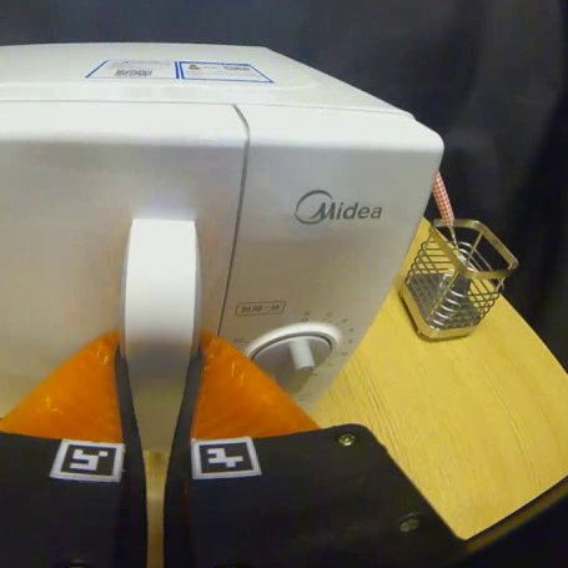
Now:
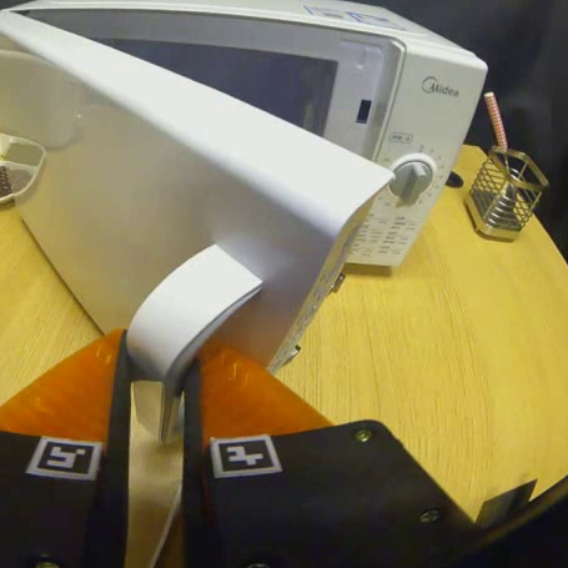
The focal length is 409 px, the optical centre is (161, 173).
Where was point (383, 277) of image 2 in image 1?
hidden
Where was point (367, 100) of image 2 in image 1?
hidden
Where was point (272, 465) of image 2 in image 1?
on the gripper
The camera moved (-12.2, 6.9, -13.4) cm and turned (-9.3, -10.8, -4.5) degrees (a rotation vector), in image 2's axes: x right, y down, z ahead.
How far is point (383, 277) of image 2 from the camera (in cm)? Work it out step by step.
Match in image 1: hidden, so can't triangulate
Depth by eye ≈ 35.4 cm
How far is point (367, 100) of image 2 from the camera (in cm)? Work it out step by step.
Match in image 1: hidden, so can't triangulate
Depth by eye ≈ 28.7 cm
